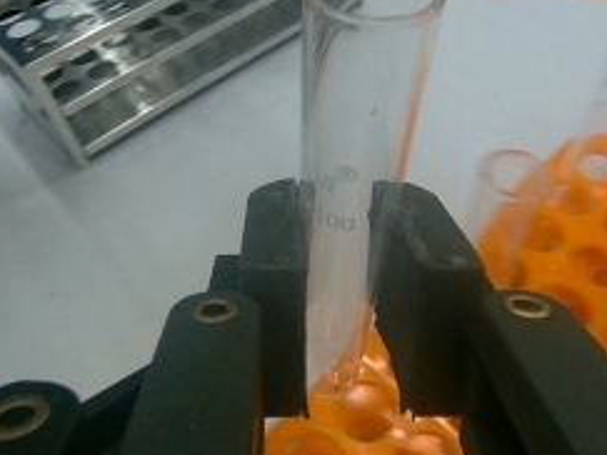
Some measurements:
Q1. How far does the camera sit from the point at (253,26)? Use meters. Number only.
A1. 0.368

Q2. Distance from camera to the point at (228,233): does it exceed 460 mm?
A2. No.

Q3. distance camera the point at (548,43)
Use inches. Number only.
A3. 13.8

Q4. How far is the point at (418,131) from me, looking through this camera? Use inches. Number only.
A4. 12.3

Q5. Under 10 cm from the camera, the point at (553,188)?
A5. No.

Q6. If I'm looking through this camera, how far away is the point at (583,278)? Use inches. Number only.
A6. 7.1

